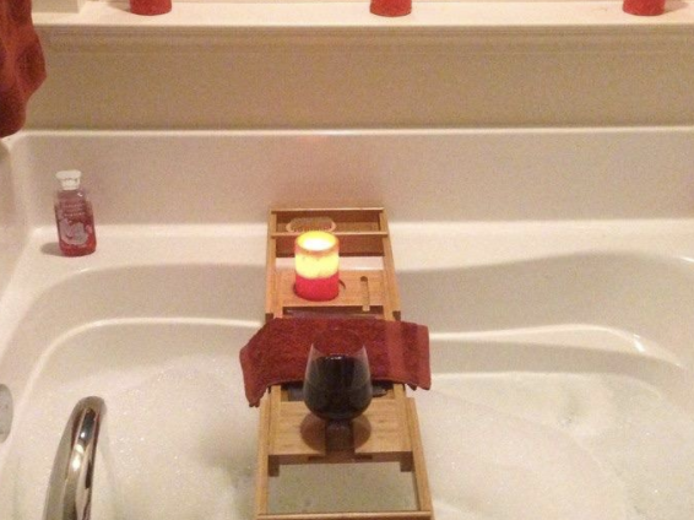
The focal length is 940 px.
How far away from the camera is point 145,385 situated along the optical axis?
1.58 meters

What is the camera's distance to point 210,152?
5.47 ft

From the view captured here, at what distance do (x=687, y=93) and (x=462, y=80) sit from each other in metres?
0.40

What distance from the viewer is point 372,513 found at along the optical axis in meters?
1.09

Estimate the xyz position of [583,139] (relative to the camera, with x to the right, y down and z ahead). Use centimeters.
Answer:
(42, -22, 168)

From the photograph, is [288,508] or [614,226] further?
[614,226]

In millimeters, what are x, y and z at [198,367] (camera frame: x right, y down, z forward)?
(-260, 187, 1645)

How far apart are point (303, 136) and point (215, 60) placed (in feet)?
0.65

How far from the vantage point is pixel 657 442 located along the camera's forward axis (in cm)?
155

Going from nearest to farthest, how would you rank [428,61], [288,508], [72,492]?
[72,492]
[288,508]
[428,61]

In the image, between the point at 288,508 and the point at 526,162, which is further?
the point at 526,162

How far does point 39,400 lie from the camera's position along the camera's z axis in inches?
58.3

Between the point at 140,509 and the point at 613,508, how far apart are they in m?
0.70

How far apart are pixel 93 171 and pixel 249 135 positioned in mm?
285

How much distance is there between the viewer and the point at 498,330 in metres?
1.72

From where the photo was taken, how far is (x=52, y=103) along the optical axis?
1649 mm

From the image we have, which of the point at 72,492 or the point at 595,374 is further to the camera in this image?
the point at 595,374

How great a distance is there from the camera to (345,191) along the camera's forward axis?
1.72 m

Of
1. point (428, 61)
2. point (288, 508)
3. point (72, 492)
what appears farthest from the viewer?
point (428, 61)

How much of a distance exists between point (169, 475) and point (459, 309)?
592mm

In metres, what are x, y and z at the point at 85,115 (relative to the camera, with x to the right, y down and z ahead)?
(-0.46, -0.25, 1.66)

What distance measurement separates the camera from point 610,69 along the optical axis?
5.39ft

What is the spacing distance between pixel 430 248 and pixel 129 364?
57cm
